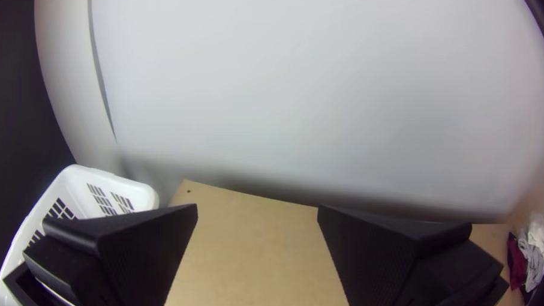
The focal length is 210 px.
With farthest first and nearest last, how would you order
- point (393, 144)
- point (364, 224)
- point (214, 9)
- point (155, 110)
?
point (155, 110)
point (393, 144)
point (214, 9)
point (364, 224)

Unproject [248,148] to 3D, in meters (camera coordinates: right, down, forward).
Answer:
(-0.055, -0.010, 0.476)

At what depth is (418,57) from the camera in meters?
0.282

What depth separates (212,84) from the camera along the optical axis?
397 millimetres

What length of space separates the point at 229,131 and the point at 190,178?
225 mm

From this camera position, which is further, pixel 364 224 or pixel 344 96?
pixel 344 96

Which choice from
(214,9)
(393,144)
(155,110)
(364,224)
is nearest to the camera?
(364,224)

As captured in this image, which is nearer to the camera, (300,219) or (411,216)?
(300,219)

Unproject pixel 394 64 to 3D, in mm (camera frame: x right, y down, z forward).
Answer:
(225, -161, 305)

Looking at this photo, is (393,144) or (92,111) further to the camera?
(92,111)

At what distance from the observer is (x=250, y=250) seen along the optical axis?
0.981 feet

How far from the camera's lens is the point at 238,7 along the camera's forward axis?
29.8 cm

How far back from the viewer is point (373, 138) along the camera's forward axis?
1.321 feet

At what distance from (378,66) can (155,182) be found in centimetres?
72.5

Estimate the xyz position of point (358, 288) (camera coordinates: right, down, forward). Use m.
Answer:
(0.037, 0.055, 0.066)

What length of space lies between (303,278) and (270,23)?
41.8 centimetres

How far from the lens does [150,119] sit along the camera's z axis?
0.482 metres

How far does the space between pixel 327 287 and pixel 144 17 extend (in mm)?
621

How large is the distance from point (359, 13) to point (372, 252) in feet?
1.174

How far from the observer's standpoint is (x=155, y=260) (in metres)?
0.060

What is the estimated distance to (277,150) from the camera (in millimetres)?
466

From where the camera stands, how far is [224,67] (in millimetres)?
372

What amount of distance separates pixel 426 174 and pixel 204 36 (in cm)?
60.5
